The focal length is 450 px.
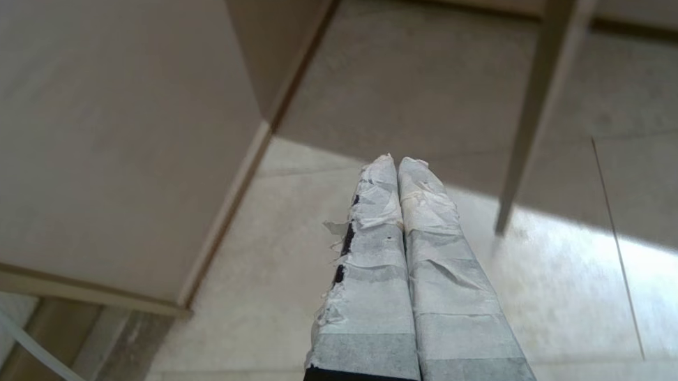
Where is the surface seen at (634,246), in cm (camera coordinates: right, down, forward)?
(44.1, 8.4, 64.9)

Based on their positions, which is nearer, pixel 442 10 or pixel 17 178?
pixel 17 178

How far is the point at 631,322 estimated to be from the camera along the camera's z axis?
2.018 ft

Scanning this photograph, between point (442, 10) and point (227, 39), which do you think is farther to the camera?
point (442, 10)

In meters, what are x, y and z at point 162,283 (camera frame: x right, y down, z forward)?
(-0.276, 0.146, 0.714)

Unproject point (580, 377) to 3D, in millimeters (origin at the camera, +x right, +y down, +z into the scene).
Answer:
(337, 261, 605)

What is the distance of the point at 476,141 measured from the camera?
30.28 inches

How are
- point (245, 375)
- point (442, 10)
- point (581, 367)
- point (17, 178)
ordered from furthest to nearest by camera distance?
point (442, 10), point (245, 375), point (581, 367), point (17, 178)

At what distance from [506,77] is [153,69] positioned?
0.578m

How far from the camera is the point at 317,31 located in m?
0.914

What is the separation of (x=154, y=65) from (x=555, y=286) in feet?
2.091

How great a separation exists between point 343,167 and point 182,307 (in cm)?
36.4

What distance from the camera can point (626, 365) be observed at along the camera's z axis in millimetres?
597

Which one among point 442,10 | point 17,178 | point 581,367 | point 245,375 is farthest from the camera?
point 442,10

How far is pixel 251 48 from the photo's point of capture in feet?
2.461

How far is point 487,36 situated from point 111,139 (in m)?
0.660

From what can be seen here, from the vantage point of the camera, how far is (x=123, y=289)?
0.639m

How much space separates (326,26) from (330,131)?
0.246m

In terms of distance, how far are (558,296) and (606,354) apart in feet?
0.325

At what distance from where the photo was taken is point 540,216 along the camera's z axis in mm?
700

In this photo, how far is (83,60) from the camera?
19.30 inches

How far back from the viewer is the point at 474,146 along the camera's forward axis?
2.516 feet

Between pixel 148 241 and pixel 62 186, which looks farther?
pixel 148 241
